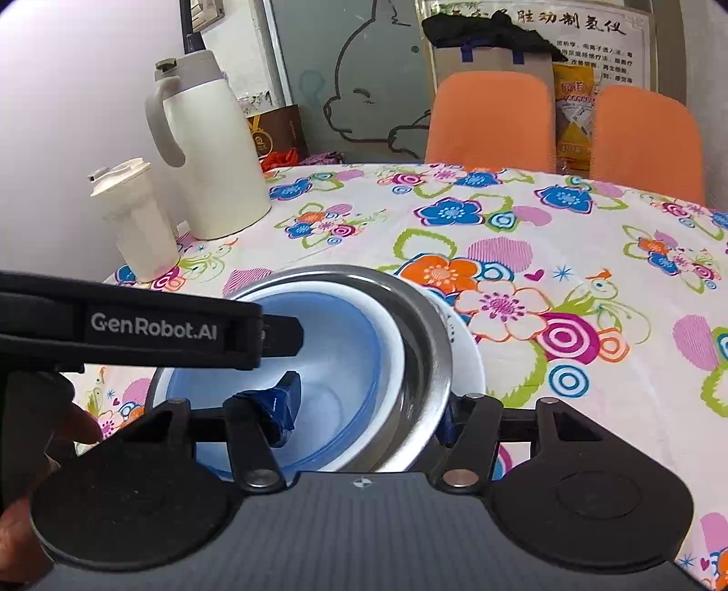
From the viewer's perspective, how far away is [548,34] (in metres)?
0.85

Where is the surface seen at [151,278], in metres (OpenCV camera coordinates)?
(-0.276, -0.025, 0.375)

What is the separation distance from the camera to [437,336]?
0.13m

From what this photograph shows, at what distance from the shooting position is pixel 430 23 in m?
0.94

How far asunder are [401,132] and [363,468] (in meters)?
1.63

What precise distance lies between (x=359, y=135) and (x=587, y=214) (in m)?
1.46

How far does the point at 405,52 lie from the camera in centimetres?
120.1

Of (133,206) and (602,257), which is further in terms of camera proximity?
(133,206)

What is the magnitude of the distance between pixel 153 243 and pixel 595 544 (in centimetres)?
45.6

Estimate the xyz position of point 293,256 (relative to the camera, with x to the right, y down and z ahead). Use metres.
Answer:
(-0.077, -0.044, 0.356)

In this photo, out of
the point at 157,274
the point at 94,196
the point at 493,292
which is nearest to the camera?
the point at 493,292

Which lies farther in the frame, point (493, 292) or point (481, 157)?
point (481, 157)

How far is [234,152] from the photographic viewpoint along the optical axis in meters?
0.39

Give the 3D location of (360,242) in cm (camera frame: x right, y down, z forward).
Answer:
(-0.6, -5.9, 35.8)

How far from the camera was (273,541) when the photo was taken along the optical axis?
40 mm

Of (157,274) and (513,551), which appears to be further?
(157,274)

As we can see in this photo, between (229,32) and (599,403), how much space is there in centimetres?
226.3

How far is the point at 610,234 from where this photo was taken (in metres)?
0.30

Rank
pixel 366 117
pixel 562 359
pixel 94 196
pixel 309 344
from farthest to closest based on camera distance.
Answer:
1. pixel 366 117
2. pixel 94 196
3. pixel 562 359
4. pixel 309 344

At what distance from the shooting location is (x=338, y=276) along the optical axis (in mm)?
166

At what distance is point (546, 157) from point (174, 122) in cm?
82.1

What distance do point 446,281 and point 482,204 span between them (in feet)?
0.53

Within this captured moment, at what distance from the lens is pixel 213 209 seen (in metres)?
0.41
